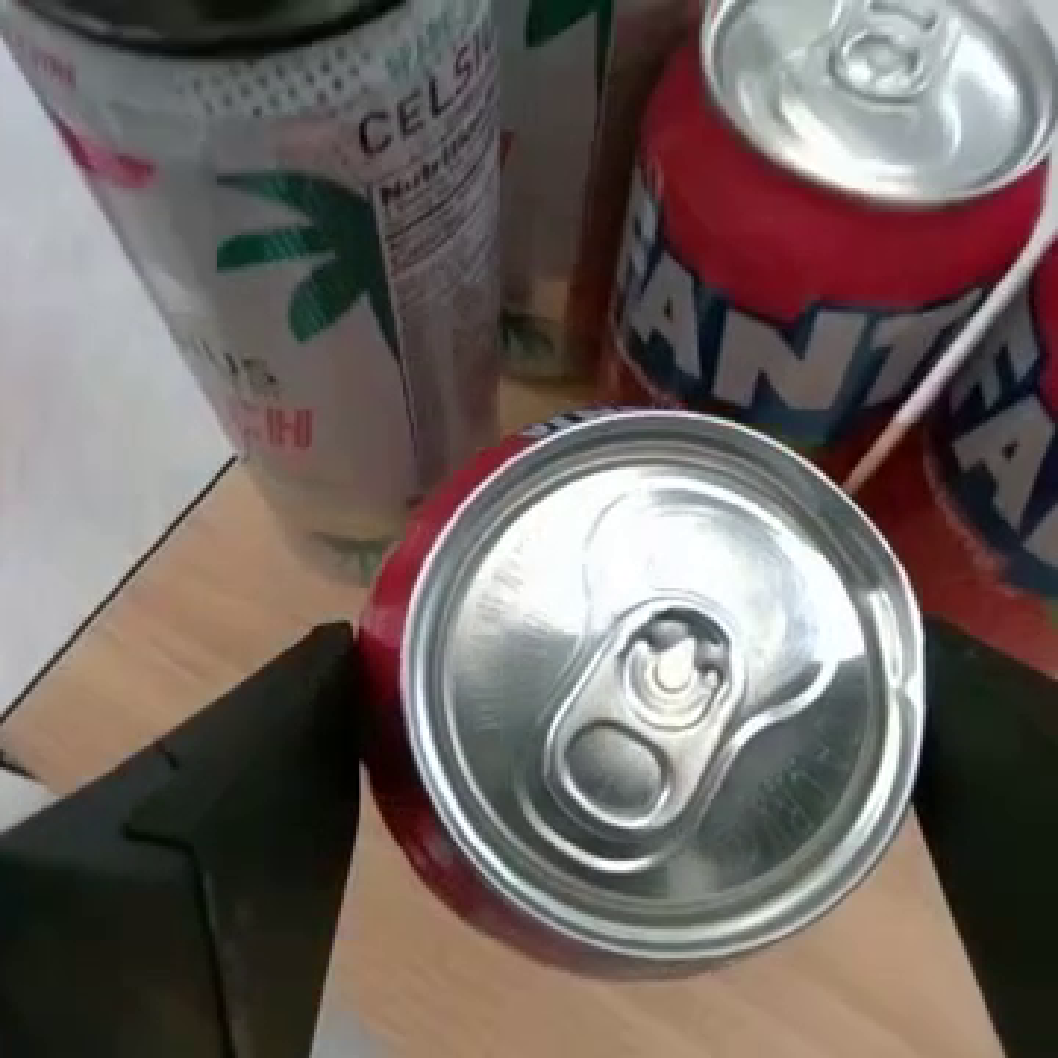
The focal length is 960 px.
> For an observer opposite the camera and looking at it, does the red can at (636, 683) appear to the left of the pale tall can at (298, 236)?
Yes
> If the pale tall can at (298, 236) were pushed straight toward the red can at (636, 683), which way would it move from the camera's view, left or right?
Right
